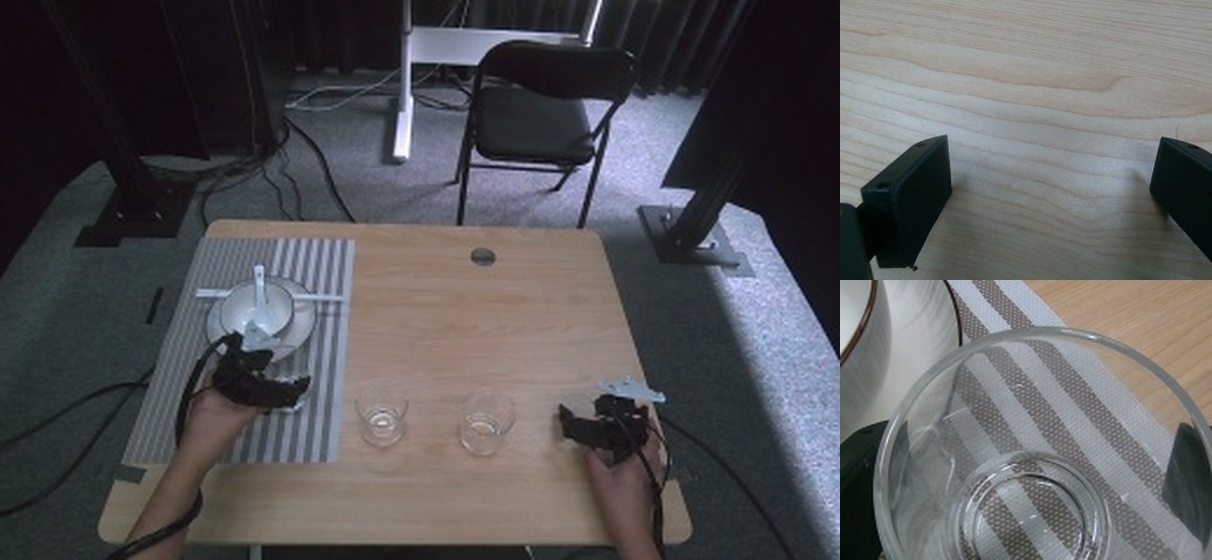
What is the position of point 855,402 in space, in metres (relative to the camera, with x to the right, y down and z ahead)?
(-0.055, -0.006, 0.113)

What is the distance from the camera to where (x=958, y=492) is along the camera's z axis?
0.14 m

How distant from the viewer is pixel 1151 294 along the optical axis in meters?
0.21

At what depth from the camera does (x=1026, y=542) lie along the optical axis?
14.1cm

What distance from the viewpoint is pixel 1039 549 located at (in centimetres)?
14.0

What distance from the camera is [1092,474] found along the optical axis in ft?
0.48

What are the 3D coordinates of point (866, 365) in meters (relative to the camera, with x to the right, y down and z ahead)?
(-0.051, -0.017, 0.113)

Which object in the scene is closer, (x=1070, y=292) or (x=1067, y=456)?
(x=1067, y=456)

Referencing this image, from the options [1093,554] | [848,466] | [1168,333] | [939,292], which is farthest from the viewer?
[1168,333]

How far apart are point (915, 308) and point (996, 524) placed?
11.5 centimetres

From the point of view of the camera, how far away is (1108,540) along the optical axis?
0.14 m

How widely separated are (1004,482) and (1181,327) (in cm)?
13.3

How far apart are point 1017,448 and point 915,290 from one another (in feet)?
0.33

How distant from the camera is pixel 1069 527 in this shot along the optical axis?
146mm

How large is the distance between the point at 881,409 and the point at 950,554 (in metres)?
0.07

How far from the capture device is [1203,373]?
0.19 meters

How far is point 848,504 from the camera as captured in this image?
2.67 inches

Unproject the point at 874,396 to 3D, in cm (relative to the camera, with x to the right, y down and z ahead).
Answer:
(-5.5, -0.8, 12.7)

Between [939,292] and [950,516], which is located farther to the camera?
[939,292]

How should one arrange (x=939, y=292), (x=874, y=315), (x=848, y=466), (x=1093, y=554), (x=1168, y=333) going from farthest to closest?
(x=1168, y=333), (x=939, y=292), (x=1093, y=554), (x=874, y=315), (x=848, y=466)

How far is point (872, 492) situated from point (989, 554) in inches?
2.86

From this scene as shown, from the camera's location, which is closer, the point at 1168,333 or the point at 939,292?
the point at 939,292

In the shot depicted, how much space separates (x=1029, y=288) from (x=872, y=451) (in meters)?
0.16
